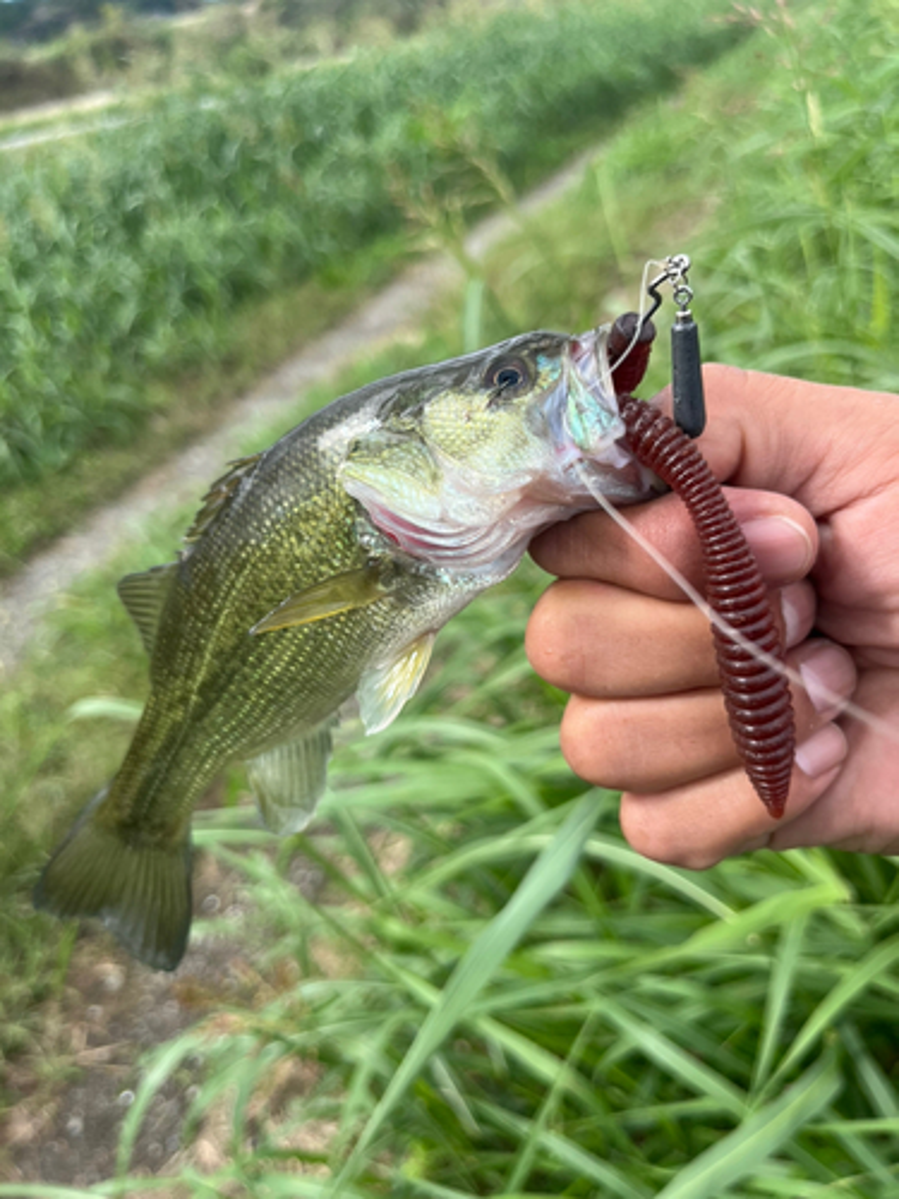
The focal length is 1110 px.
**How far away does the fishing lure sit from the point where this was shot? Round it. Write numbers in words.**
eight inches

